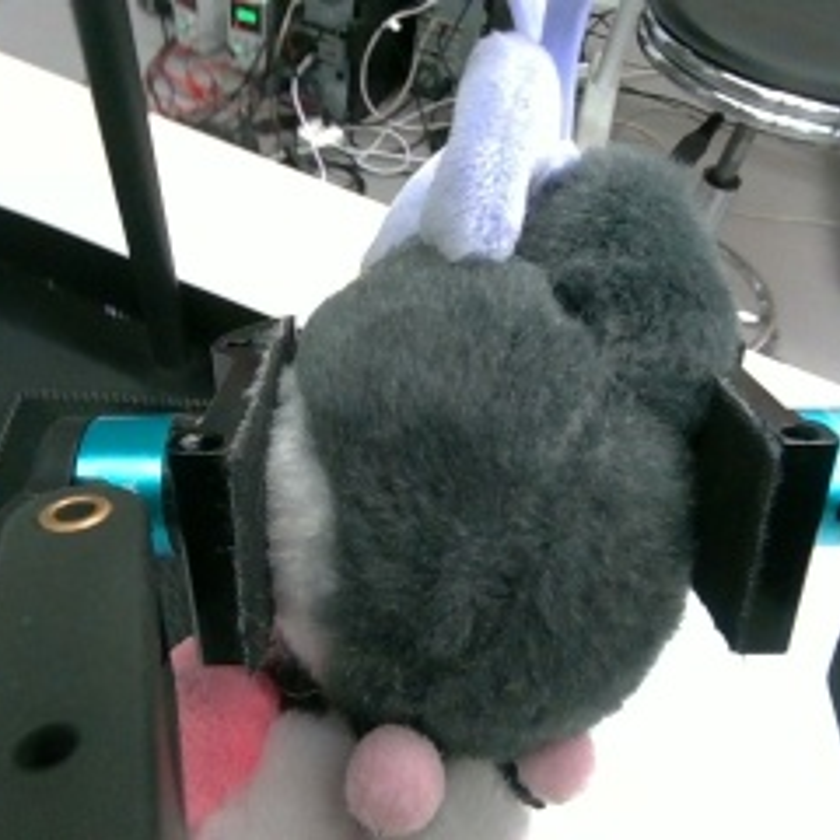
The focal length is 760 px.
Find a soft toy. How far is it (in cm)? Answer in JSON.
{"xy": [498, 376], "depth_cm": 8.8}
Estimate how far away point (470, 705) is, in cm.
9.1
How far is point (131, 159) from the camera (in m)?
0.186
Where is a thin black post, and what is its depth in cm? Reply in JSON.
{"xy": [148, 257], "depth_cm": 21.1}
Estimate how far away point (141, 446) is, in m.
0.088
